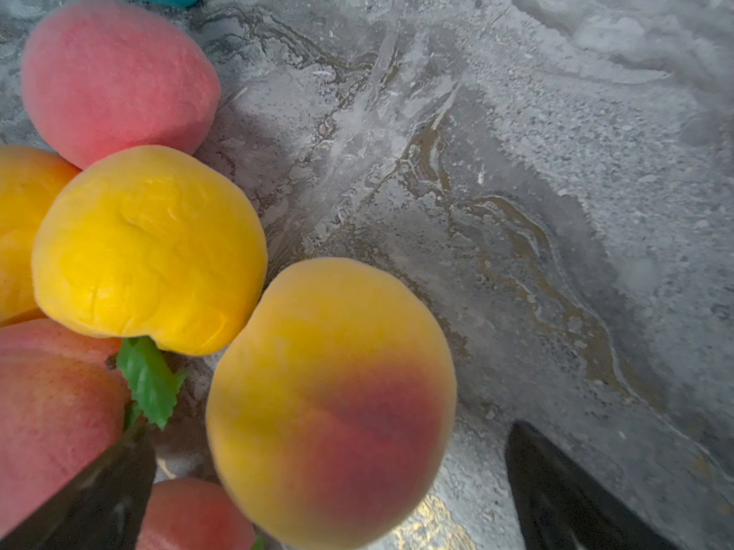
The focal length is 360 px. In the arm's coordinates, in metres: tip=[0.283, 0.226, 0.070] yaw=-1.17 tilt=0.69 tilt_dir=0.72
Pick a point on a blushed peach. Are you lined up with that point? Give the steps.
Blushed peach: pixel (330, 403)
Going straight down, the gripper lands at: (336, 445)
Gap right in the picture ≈ 0.001 m
Gap up in the picture ≈ 0.012 m
Picture right, in the arm's axes = (cos(yaw), sin(yaw)) = (cos(-1.17), sin(-1.17)) = (0.390, -0.921)
Picture up, in the arm's axes = (-sin(yaw), cos(yaw)) = (0.921, 0.390)
Move = gap right · picture right + gap up · picture up = 0.001 · (0.390, -0.921) + 0.012 · (0.921, 0.390) = (0.011, 0.004) m
Target = tip + move = (0.283, 0.226) + (0.011, 0.004) = (0.294, 0.230) m
Distance to move = √(0.011² + 0.004²) = 0.012 m
Lined up (within 0.02 m)? 0.012 < 0.02, so yes
